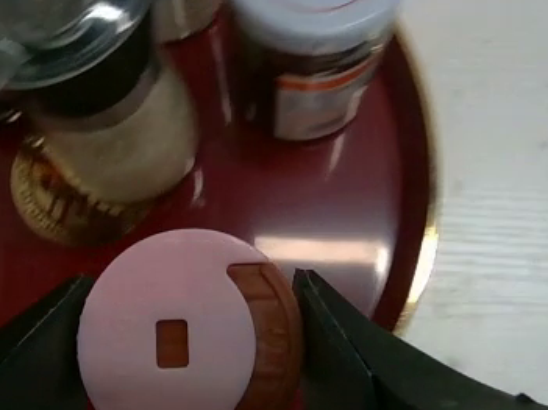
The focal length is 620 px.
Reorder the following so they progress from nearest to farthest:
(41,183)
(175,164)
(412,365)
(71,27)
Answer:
(412,365), (71,27), (175,164), (41,183)

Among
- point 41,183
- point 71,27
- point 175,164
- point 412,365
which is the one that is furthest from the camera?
point 41,183

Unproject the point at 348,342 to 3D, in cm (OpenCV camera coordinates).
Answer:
(1.2, 2.1, 9.7)

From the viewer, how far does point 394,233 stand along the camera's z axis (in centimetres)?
26.6

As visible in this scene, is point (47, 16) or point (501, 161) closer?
point (47, 16)

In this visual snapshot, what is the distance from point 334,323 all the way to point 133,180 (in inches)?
5.90

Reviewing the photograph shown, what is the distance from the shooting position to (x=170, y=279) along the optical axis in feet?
0.393

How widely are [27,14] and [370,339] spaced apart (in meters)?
0.112

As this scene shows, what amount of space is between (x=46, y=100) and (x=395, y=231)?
161 mm

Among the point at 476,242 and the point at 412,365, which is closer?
the point at 412,365

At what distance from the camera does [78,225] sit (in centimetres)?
26.7

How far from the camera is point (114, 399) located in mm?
113

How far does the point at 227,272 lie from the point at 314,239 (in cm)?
14.9

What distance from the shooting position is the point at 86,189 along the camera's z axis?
0.258 meters

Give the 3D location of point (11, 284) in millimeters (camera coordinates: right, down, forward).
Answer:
(-115, 35, 260)

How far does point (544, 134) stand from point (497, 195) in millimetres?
37

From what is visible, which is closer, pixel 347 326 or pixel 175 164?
pixel 347 326

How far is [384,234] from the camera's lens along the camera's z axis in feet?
0.878

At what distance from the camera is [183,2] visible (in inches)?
10.33

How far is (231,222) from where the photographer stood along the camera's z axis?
10.60 inches

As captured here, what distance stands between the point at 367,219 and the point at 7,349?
197 mm

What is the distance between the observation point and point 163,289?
0.390 feet

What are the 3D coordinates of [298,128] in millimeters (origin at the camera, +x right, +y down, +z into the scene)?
(10, -32, 260)
